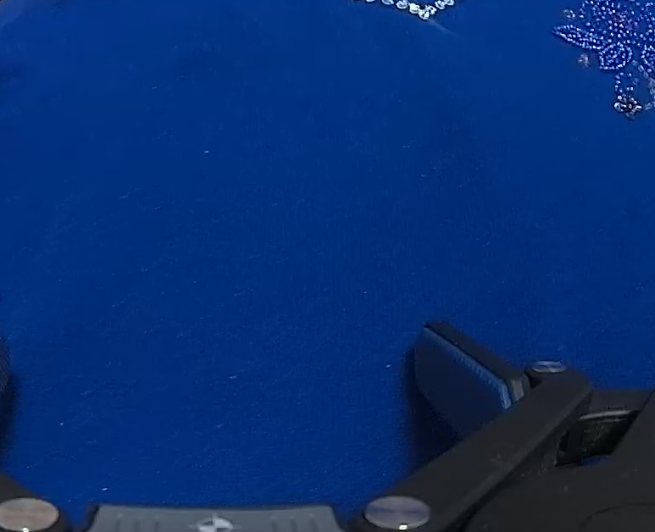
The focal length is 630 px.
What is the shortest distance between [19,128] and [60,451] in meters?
0.14

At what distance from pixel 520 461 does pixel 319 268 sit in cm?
11.4

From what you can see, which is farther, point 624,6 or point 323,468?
point 624,6

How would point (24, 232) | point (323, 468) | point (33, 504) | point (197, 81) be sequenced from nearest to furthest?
point (33, 504) < point (323, 468) < point (24, 232) < point (197, 81)

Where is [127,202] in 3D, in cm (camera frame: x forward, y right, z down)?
(20.6, -6.7, -2.1)

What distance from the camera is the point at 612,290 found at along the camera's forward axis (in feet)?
0.57

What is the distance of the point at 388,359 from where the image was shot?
0.17 metres

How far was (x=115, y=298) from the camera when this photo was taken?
183 mm

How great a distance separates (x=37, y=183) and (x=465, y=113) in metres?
0.16

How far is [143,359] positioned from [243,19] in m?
0.17

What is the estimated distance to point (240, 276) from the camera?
18.6 cm

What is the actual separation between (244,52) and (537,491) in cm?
22.2

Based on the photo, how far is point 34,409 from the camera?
16.1 cm

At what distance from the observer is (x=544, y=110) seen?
0.712 feet

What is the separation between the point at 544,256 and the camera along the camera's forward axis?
0.597 ft

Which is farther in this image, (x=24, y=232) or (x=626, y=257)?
(x=24, y=232)

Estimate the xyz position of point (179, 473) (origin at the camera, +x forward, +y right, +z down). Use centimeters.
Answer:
(15.1, -3.5, 5.3)

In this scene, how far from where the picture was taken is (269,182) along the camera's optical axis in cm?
20.7

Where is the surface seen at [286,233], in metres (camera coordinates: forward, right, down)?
(0.194, -0.012, -0.010)

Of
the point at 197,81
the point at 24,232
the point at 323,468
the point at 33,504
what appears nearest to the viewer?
the point at 33,504

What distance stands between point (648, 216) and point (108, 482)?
17.6 centimetres

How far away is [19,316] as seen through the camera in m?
0.18

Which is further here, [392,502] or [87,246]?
[87,246]
